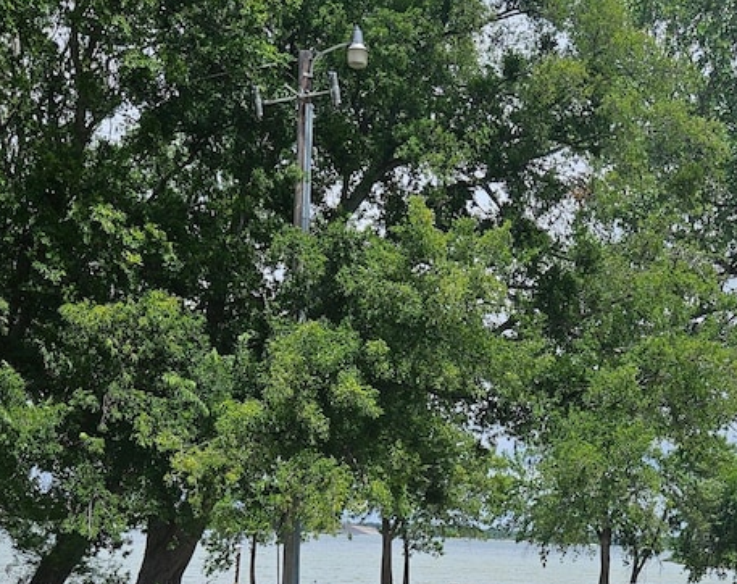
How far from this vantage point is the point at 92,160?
1833 centimetres

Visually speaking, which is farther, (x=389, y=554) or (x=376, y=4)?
(x=389, y=554)

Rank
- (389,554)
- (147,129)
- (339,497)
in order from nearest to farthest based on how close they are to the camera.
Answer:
1. (339,497)
2. (147,129)
3. (389,554)

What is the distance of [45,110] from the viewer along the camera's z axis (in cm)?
1918

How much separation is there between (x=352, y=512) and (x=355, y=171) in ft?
24.6

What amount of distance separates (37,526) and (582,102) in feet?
37.6

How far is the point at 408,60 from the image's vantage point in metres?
19.1

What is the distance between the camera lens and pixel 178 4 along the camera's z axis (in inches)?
732

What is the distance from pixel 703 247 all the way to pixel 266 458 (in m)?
13.8

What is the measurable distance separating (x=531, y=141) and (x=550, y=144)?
24.1 inches

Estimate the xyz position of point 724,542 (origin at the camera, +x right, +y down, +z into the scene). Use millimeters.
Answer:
(15961, 11233, 51687)

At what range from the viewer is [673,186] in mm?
22550

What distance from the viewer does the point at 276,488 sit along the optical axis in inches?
593

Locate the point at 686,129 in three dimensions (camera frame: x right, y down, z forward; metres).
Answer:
(5.80, -2.96, 21.08)

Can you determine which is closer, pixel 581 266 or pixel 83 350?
pixel 83 350

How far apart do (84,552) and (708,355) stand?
35.5 feet

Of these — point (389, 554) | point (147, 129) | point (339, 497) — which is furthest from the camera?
point (389, 554)

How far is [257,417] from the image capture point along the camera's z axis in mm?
15513

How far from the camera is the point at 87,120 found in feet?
62.9

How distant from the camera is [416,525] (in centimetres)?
1968

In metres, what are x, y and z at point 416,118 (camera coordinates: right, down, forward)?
(0.82, -2.94, 19.47)

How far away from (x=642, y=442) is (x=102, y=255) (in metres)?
8.75
